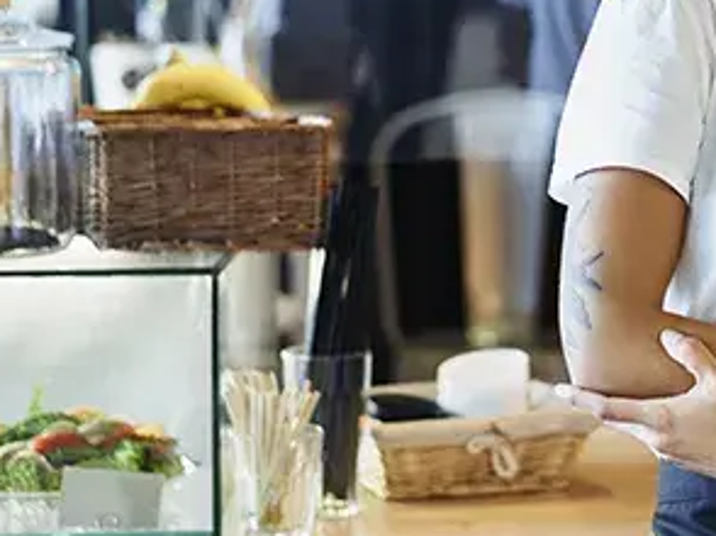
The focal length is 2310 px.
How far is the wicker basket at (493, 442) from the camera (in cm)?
233.2
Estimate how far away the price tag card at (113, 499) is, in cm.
181.8
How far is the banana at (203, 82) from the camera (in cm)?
208.2
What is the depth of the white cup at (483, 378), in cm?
240.8
